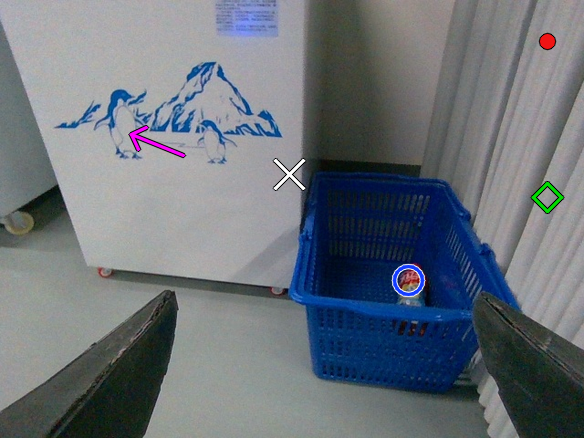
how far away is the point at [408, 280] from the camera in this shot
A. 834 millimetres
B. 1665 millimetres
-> A
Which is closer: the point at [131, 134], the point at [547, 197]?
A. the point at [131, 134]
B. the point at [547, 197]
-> B
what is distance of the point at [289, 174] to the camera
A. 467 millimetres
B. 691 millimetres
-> B
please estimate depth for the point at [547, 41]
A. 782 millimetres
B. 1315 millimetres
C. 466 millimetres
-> C
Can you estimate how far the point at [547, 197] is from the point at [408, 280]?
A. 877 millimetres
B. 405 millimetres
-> B
